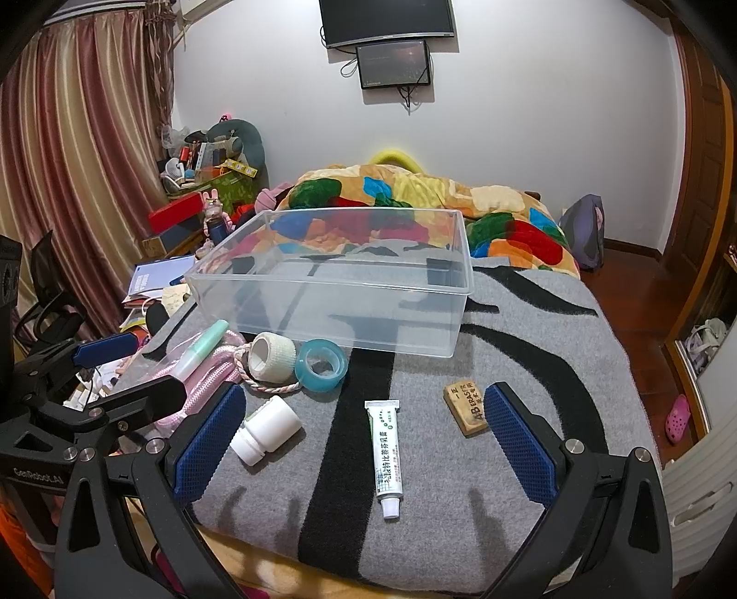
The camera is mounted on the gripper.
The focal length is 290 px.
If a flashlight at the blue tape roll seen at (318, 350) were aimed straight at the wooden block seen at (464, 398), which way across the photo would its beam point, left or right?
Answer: Right
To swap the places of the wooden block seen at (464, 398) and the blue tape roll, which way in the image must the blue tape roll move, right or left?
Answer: Right
